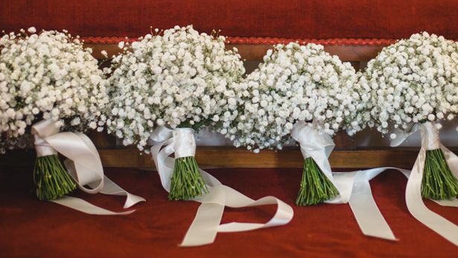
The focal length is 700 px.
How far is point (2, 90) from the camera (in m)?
1.150
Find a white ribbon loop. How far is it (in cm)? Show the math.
Pixel: (214, 194)
Endpoints: (150, 138), (252, 230)
Span in pixels = √((252 - 150)² + (230 - 138)²) = 137 px
Physical span ≈ 23.5 cm
Depth = focal length · physical span / span in pixels = 700 · 23.5 / 137 = 120.1 cm
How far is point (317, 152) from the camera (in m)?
1.217
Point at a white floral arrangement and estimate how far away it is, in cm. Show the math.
Pixel: (171, 88)
Endpoints: (115, 134), (224, 44)
Span in pixels = √((224 - 115)² + (134 - 44)²) = 141 px
Physical span ≈ 24.6 cm
Depth = focal length · physical span / span in pixels = 700 · 24.6 / 141 = 122.1 cm
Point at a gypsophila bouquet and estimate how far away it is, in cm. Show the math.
Pixel: (34, 97)
Endpoints: (28, 30), (41, 198)
Span in pixels = √((41 - 28)² + (198 - 30)²) = 169 px
Physical span ≈ 28.5 cm
Depth = focal length · physical span / span in pixels = 700 · 28.5 / 169 = 118.0 cm
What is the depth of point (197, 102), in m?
1.200
